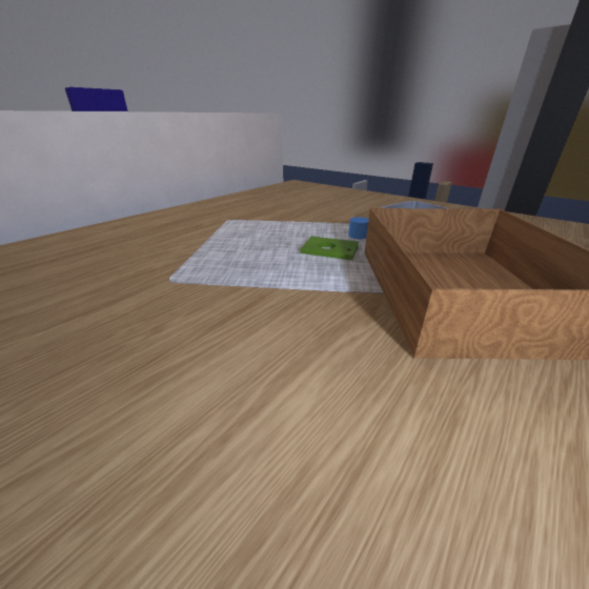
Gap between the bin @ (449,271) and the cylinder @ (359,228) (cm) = 6.3
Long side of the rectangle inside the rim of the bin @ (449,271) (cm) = 23.9
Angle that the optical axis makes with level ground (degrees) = 31
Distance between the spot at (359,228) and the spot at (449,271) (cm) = 17.1
